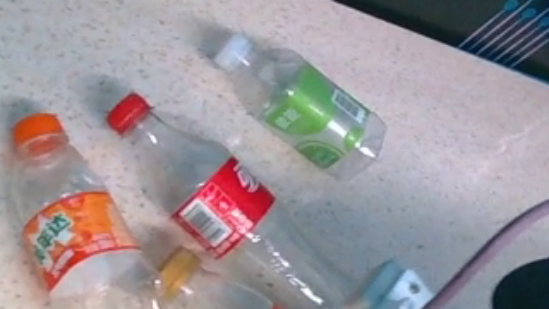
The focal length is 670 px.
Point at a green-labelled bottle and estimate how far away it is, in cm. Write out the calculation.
Position in the image: (318, 110)
Opposite edges: (224, 46), (372, 160)
Apparent size = √((372 - 224)² + (160 - 46)²) = 187 px
Actual size ≈ 16.0 cm
Distance = focal length · actual size / apparent size = 670 · 16.0 / 187 = 57.3 cm
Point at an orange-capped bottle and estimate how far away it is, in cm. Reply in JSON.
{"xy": [78, 239], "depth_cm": 38.3}
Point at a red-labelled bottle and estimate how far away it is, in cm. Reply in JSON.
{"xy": [223, 205], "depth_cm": 45.5}
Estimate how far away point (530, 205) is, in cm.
79.5
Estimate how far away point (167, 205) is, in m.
0.47
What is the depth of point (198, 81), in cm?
56.8
